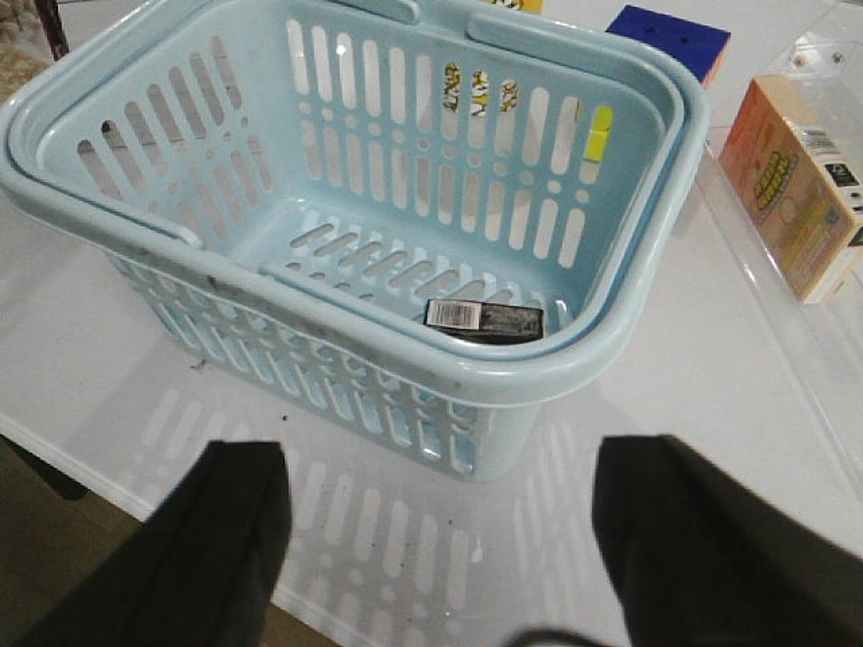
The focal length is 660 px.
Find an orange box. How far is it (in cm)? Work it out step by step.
Location: (796, 182)
Edge pixels: (746, 95), (850, 273)
Span in the image = sqrt((850 - 746)^2 + (273 - 95)^2) = 206 px
Actual span ≈ 15.7 cm
Distance from the camera = focal length * actual span / span in the image = 660 * 15.7 / 206 = 50.3 cm
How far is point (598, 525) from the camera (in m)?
0.11
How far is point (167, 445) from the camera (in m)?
0.42
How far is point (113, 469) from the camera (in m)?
0.42
